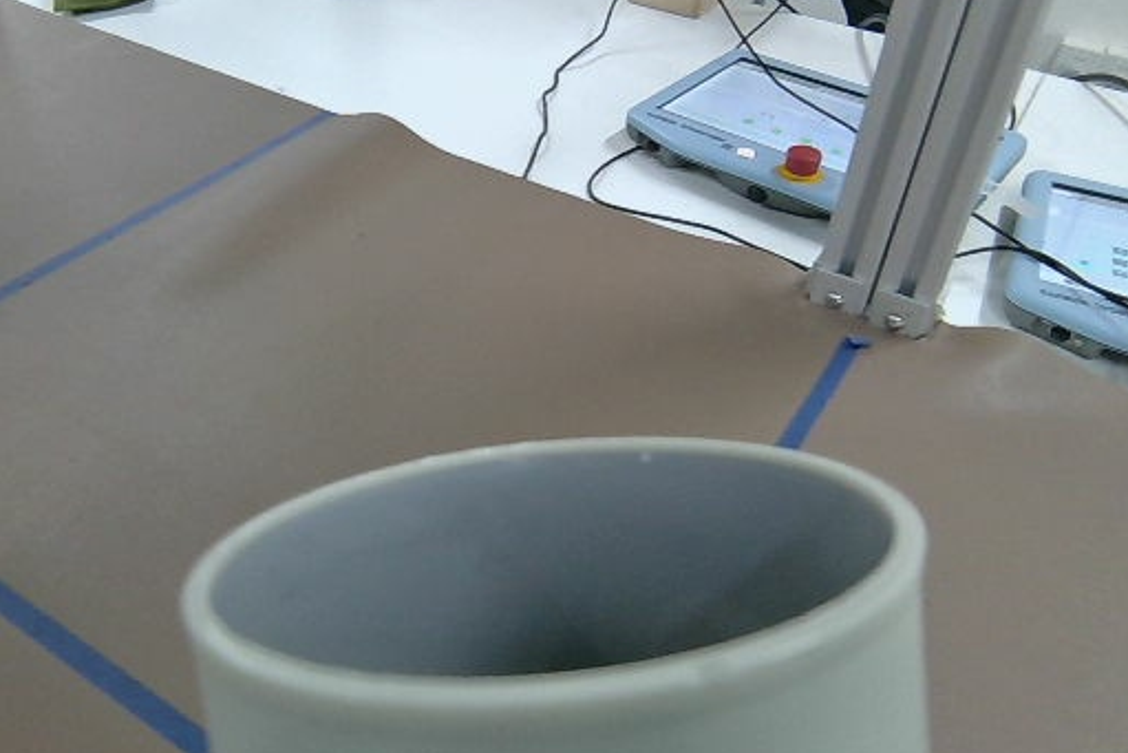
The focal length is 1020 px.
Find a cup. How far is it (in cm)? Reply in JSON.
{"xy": [548, 723], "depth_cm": 11.1}
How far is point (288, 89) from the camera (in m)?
0.988
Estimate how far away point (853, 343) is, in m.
0.541
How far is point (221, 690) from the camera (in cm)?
13.1
